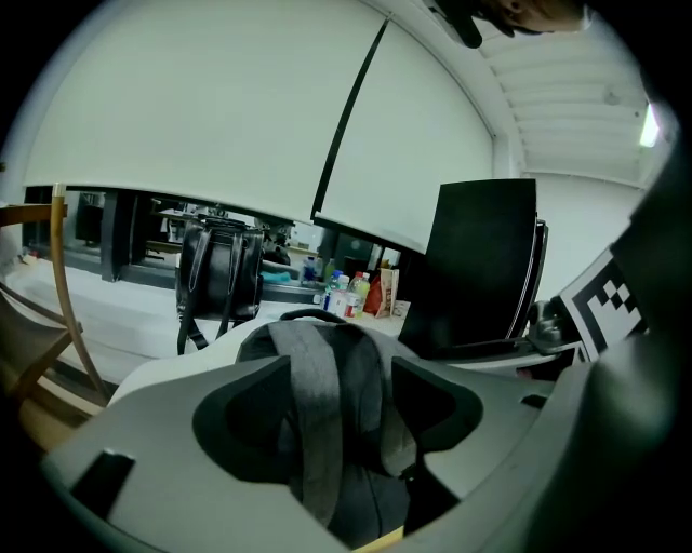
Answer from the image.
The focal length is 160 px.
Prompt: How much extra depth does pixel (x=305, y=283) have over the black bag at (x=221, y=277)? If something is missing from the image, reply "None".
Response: 53.1 centimeters.

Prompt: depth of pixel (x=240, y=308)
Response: 43.7 centimeters.

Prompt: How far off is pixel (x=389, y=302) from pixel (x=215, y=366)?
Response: 74.8 centimeters.

